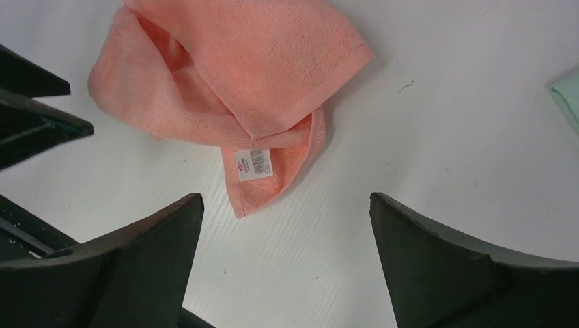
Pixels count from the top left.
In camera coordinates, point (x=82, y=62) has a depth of 0.339 m.
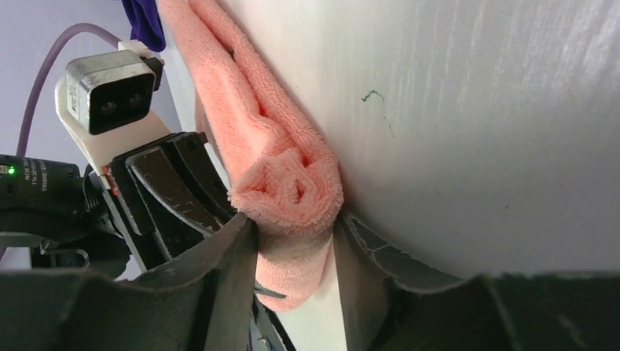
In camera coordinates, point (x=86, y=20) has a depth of 0.574 m.
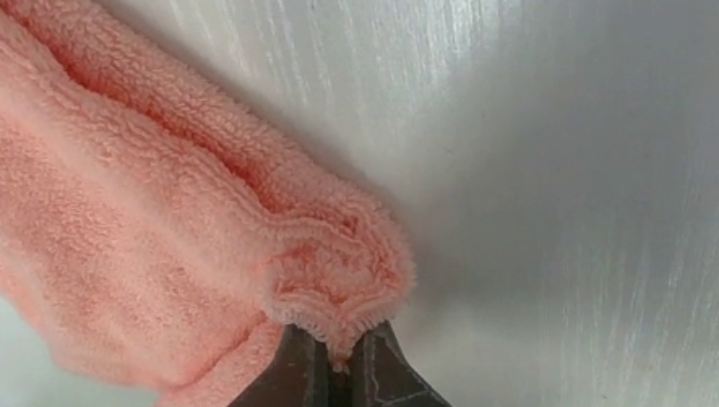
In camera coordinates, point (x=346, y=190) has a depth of 0.138 m.
